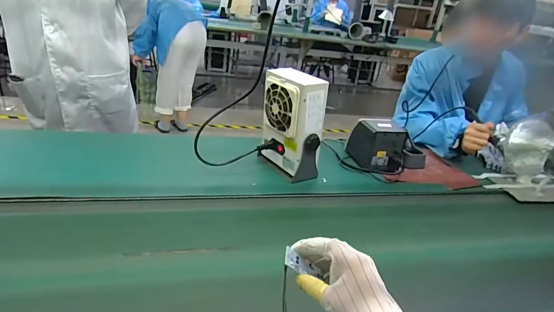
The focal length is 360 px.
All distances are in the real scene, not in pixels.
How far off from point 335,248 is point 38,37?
1.354 meters

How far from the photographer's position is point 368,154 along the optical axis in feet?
3.314

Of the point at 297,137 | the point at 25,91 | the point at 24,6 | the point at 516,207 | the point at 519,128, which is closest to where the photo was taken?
the point at 297,137

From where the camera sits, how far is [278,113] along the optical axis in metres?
0.874

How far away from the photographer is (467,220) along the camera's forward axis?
877mm

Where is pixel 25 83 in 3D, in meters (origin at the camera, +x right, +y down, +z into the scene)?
(-0.942, -0.272, 1.348)

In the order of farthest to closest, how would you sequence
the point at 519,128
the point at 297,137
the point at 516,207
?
the point at 519,128, the point at 516,207, the point at 297,137

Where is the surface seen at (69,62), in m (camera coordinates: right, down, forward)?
(-0.761, -0.342, 1.318)

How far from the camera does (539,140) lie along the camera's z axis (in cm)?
100.8

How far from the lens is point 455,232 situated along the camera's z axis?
85.3 centimetres

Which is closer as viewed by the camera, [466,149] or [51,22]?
[466,149]

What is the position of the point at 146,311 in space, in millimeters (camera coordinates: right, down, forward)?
(-177, 212, 490)

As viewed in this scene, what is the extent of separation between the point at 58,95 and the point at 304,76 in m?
1.014

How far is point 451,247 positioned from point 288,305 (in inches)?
19.93

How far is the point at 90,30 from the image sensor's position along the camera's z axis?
130.7cm

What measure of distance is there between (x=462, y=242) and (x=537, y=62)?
72.7 cm

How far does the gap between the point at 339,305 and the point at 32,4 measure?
1.399 metres

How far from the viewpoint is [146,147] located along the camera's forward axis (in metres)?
1.238

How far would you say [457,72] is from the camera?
1367 millimetres

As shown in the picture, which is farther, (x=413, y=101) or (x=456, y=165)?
(x=413, y=101)

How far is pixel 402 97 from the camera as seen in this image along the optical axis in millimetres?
1464

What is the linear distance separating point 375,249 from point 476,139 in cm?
53.4

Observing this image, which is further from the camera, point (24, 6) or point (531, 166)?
point (24, 6)
